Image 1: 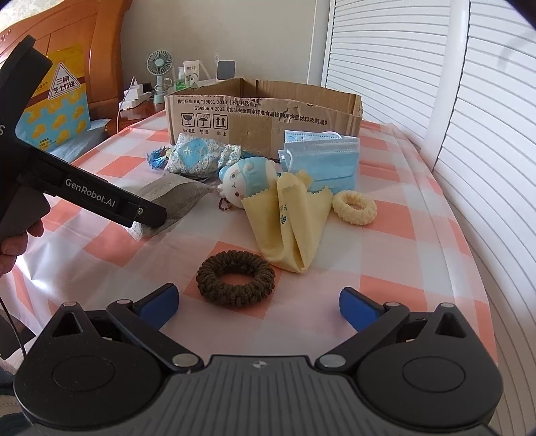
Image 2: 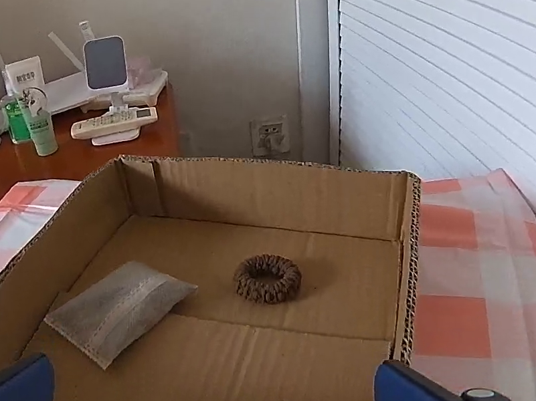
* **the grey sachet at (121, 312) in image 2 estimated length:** 77 millimetres.
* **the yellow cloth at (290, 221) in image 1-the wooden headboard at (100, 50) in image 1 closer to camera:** The yellow cloth.
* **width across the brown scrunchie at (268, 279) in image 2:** 47 millimetres.
